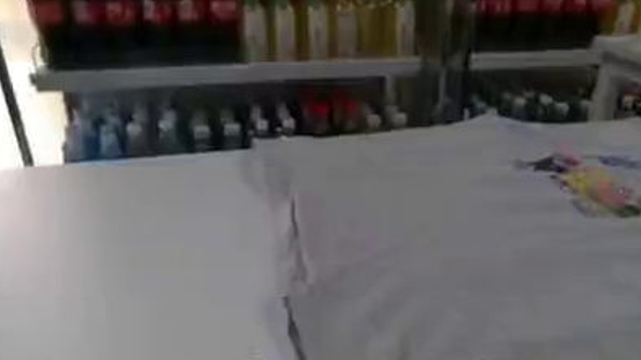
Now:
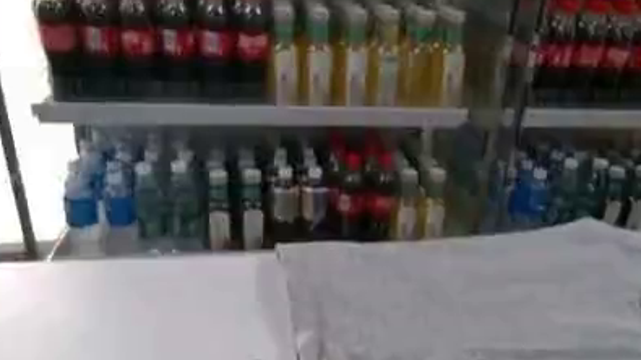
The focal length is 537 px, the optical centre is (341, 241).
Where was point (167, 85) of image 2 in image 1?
[150, 50]
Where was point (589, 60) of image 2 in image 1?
[529, 7]
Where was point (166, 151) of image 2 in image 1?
[152, 114]
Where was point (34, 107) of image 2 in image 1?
[31, 77]
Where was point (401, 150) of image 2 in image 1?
[368, 102]
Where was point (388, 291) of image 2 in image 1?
[335, 163]
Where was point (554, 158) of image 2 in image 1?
[504, 98]
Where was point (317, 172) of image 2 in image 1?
[290, 122]
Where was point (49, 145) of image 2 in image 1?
[40, 120]
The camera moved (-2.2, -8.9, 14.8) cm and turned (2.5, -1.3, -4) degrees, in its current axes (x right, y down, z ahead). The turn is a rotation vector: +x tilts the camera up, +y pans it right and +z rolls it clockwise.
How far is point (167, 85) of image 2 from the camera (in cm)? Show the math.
Same point in image 1: (150, 50)
Lens distortion: small
Without the rotation = (150, 50) rotated by (-2.5, 1.3, 4) degrees = (179, 65)
Shift in y = 65 - 85 = -20 px
Pixels from centre = 65 - 241 = -176 px
Depth = (focal length × move down - pixels from centre × move ahead) / shift = (537 × (-8.9) - (-176) × 14.8) / (-20) = (-4779.3 - (-2604.8)) / (-20) = -2174.5 / (-20) = 108.7 cm
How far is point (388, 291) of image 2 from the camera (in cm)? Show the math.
Same point in image 1: (335, 163)
Lens distortion: small
Without the rotation = (335, 163) rotated by (-2.5, 1.3, 4) degrees = (352, 187)
Shift in y = 187 - 291 = -104 px
Pixels from centre = 187 - 241 = -54 px
Depth = (focal length × move down - pixels from centre × move ahead) / shift = (537 × (-8.9) - (-54) × 14.8) / (-104) = (-4779.3 - (-799.2)) / (-104) = -3980.1 / (-104) = 38.3 cm
